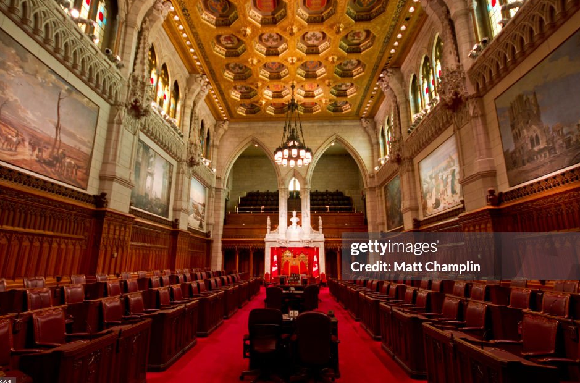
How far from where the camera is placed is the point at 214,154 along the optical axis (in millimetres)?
20230

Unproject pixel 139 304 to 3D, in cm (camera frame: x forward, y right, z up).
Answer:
(464, -235, -176)

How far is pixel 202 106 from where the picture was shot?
17947 mm

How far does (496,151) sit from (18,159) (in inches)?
444

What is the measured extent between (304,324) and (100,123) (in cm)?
849

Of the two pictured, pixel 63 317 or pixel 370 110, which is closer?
pixel 63 317

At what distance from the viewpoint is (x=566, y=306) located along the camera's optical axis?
389 cm

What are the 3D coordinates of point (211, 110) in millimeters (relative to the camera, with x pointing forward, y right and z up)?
(19281, -5097, 5213)

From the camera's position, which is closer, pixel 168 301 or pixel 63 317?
pixel 63 317

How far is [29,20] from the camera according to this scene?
6089 millimetres

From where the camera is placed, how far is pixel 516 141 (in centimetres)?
745

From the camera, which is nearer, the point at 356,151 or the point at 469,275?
the point at 469,275

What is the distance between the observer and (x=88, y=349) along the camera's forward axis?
261cm

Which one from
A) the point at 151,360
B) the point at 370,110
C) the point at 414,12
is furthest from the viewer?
the point at 370,110

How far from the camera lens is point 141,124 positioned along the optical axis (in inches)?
419

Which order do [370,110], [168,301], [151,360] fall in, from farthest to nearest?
1. [370,110]
2. [168,301]
3. [151,360]

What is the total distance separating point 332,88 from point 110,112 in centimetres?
1228

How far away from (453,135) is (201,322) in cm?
929

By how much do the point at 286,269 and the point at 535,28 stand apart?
638 inches

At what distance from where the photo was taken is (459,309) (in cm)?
455

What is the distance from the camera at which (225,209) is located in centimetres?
2457

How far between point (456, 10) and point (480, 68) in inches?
91.3

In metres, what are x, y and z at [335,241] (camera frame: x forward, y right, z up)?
(20.60, 3.02, -3.40)
